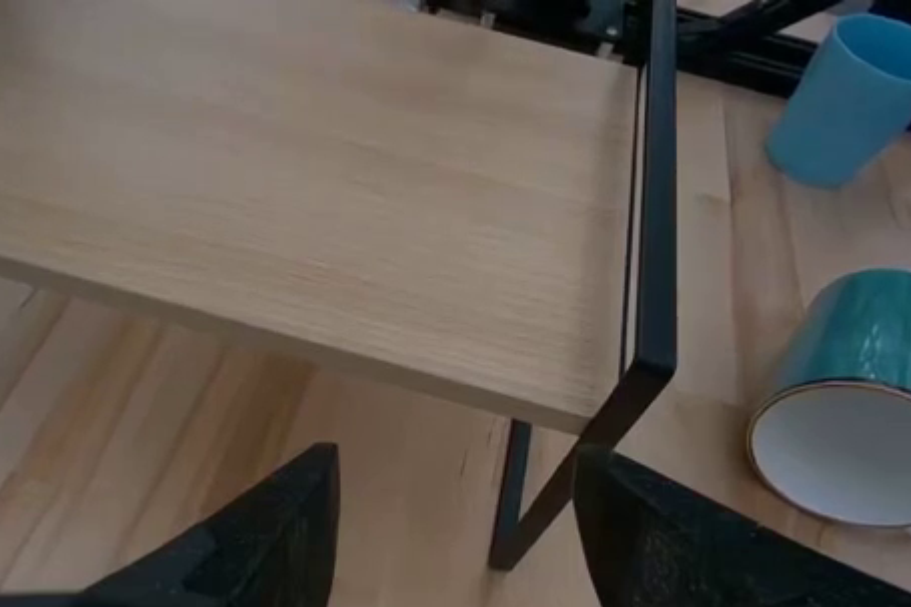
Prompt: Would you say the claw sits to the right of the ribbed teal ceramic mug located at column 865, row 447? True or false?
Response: False

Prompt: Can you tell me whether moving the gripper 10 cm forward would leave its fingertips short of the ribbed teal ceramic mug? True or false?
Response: True

